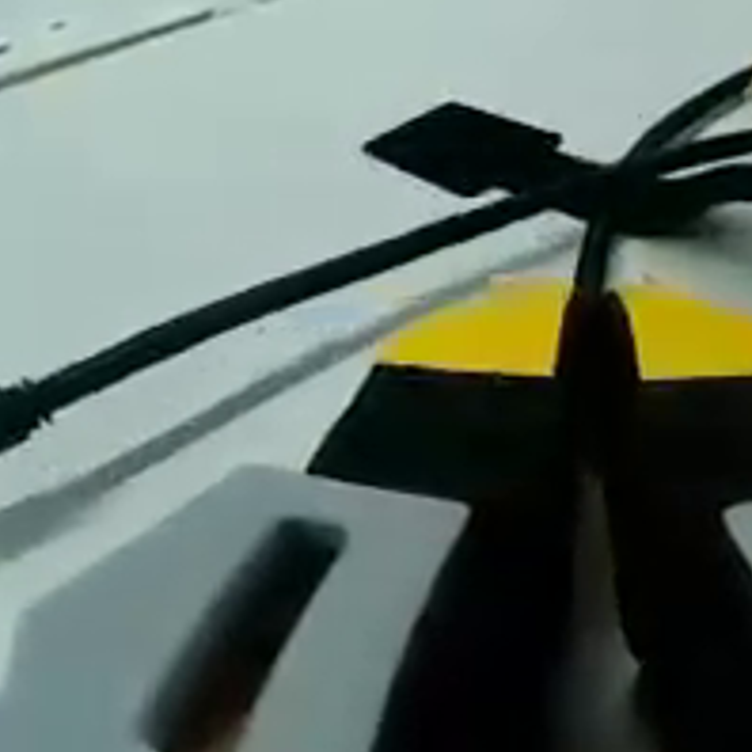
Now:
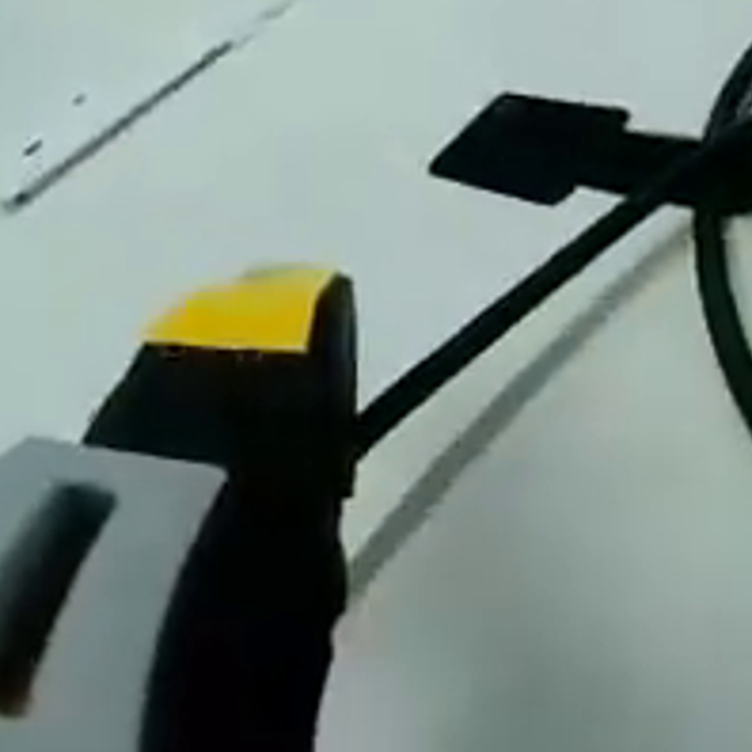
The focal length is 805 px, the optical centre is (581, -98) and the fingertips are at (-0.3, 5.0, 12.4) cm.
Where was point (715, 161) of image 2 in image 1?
[613, 183]
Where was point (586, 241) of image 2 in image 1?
[460, 223]
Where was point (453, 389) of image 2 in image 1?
[303, 312]
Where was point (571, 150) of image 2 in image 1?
[498, 156]
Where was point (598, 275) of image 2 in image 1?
[475, 256]
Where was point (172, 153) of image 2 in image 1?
[134, 88]
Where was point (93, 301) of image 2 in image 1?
[17, 197]
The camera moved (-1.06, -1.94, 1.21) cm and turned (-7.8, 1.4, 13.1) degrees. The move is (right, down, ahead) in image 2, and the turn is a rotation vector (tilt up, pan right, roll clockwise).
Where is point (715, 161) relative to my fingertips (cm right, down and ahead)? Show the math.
Same point in image 1: (613, 183)
Lens distortion: small
With the camera's turn undone = (613, 183) rotated by (7.8, -1.4, -13.1) degrees = (641, 54)
Parallax in y = 54 - 161 = -107 px
Pixels from centre = 54 - (-98) = 152 px
Depth = (focal length * move down - pixels from centre * move ahead) / parallax = (805 * (-1.94) - 152 * 1.21) / (-107) = (-1561.7 - 183.92) / (-107) = -1745.62 / (-107) = 16.3 cm
Right of the camera ≈ 2.9 cm
Down from the camera ≈ 5.5 cm
From the fingertips = (right, down, depth) - fingertips = (2.9, 5.5, 16.3) - (-0.3, 5.0, 12.4) = (3.2, 0.5, 3.9) cm
Between the fingers? no
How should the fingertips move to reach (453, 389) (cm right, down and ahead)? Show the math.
Same point in image 1: (303, 312)
Lens distortion: significant, but it mostly cancels in the depth
With the camera's turn undone = (303, 312) rotated by (7.8, -1.4, -13.1) degrees = (382, 236)
Parallax in y = 236 - 389 = -153 px
Pixels from centre = 236 - (-98) = 334 px
Depth = (focal length * move down - pixels from centre * move ahead) / parallax = (805 * (-1.94) - 334 * 1.21) / (-153) = (-1561.7 - 404.14) / (-153) = -1965.84 / (-153) = 12.8 cm
Right of the camera ≈ -2.4 cm
Down from the camera ≈ 9.0 cm
From the fingertips = (right, down, depth) - fingertips = (-2.4, 9.0, 12.8) - (-0.3, 5.0, 12.4) = (-2.1, 4.0, 0.4) cm
Between the fingers? no
